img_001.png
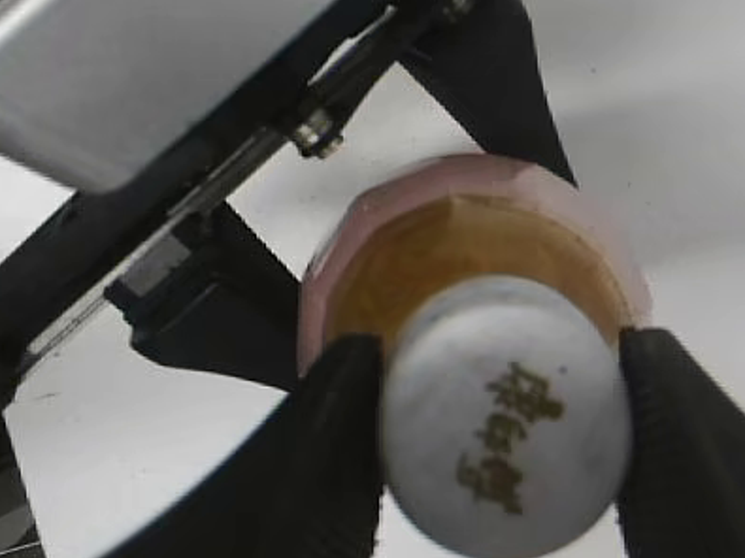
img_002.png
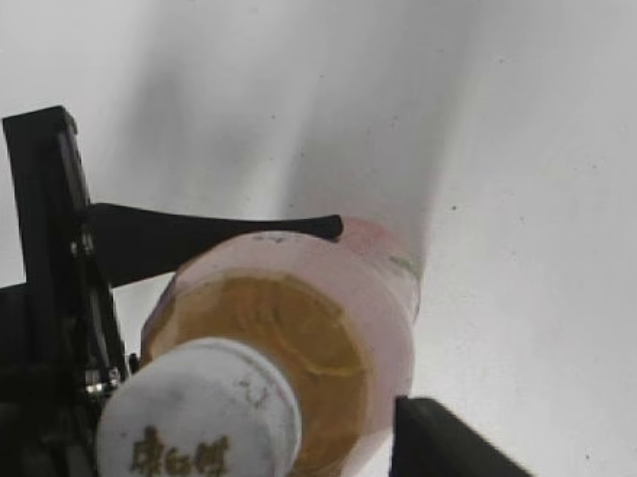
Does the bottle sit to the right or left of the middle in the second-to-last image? right
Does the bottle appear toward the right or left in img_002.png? left
